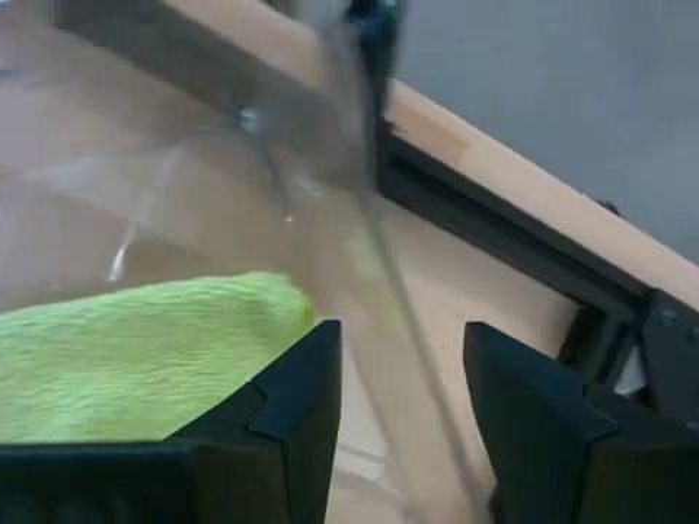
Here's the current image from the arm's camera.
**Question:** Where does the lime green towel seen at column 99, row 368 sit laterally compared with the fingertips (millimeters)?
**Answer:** My estimate is 92 mm left.

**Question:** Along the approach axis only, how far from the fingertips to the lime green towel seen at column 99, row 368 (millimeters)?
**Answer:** Roughly 26 mm.

